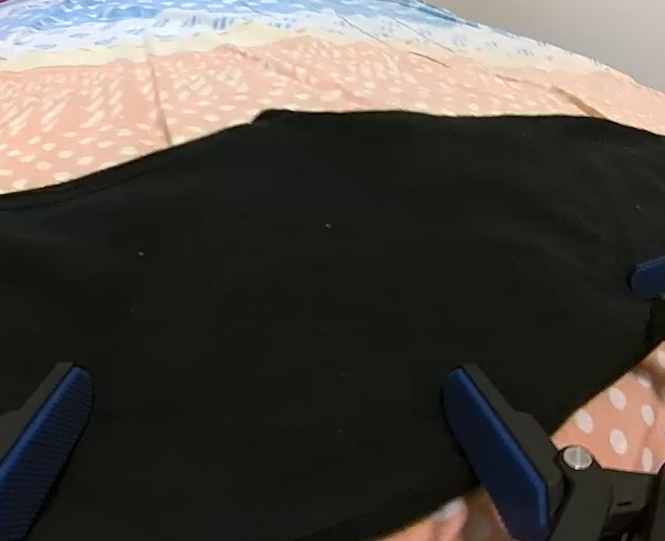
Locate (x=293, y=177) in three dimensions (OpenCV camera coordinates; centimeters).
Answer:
(-1.6, -3.8, 17.0)

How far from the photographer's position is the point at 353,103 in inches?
10.79

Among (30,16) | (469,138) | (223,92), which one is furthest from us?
(30,16)

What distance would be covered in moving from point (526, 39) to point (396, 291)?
83.7 centimetres

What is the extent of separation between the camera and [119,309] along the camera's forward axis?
11.4cm

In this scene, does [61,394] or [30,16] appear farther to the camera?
[30,16]

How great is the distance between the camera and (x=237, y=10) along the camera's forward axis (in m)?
0.55

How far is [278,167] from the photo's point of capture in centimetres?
17.3

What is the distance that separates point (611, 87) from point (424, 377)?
1.986ft

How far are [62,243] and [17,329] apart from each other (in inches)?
1.47

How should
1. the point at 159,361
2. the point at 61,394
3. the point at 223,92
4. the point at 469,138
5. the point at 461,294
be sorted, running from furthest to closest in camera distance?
1. the point at 223,92
2. the point at 469,138
3. the point at 461,294
4. the point at 159,361
5. the point at 61,394

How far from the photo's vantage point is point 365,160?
0.19m

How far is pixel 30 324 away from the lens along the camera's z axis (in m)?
0.10

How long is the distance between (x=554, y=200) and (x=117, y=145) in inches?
9.35

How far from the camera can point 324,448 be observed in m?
0.10

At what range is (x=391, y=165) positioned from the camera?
18.8 centimetres

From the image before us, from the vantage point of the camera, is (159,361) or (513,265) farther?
(513,265)

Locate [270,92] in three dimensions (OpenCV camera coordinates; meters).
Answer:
(-0.040, -0.121, 0.271)

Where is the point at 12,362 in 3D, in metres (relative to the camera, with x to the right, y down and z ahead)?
(-0.088, 0.028, 0.092)

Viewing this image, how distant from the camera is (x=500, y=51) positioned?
22.67 inches

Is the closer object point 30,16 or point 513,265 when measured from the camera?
point 513,265

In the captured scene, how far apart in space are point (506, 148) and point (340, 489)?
205 mm

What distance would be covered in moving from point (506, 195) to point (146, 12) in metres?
0.59
